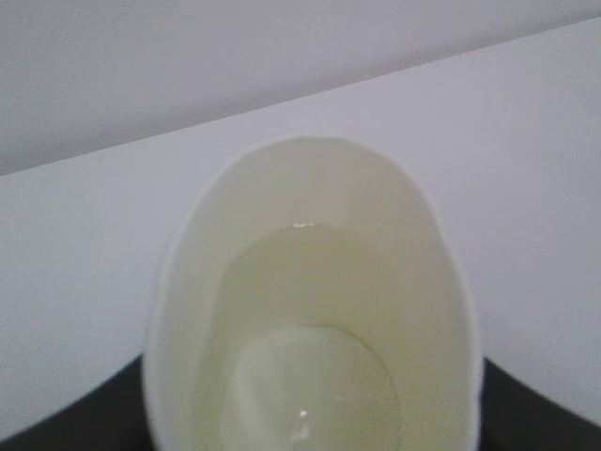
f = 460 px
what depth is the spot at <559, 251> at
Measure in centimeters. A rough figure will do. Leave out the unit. 23
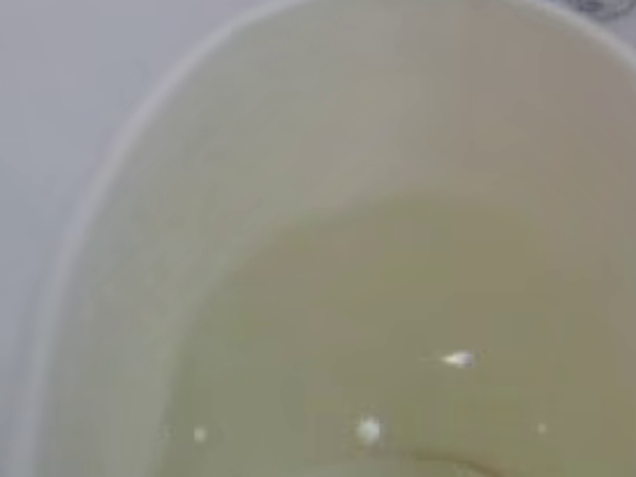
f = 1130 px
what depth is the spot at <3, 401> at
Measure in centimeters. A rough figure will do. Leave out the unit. 20
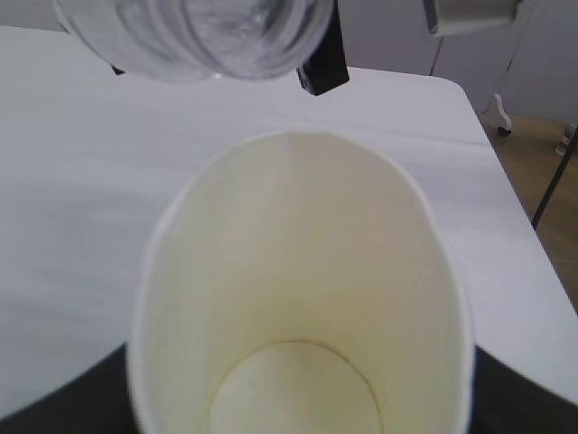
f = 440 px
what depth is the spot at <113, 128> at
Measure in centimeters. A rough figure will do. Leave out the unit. 37
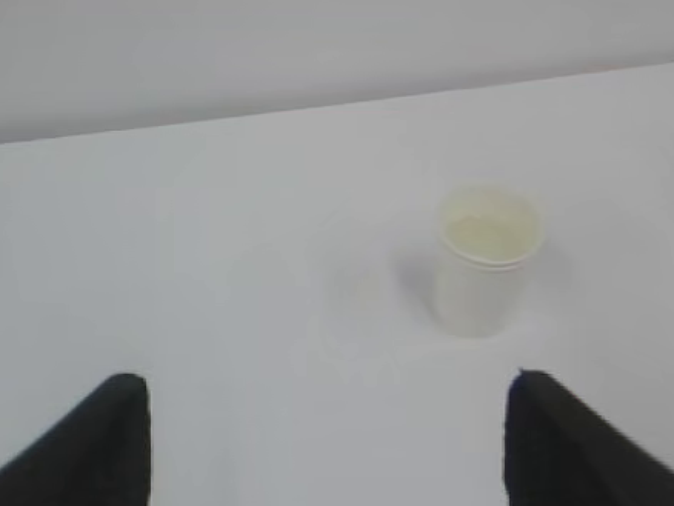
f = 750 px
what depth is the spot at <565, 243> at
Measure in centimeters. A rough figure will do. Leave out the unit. 58
